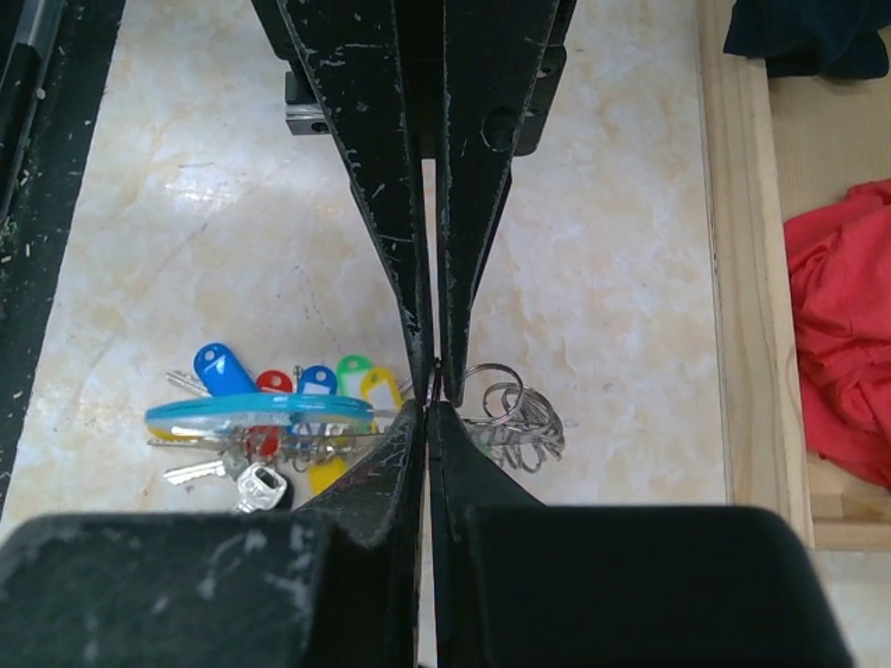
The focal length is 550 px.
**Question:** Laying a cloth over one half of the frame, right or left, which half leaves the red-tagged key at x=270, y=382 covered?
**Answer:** left

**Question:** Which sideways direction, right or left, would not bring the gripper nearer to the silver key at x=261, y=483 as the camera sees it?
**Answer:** right

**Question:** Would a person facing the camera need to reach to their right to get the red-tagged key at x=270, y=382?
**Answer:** yes

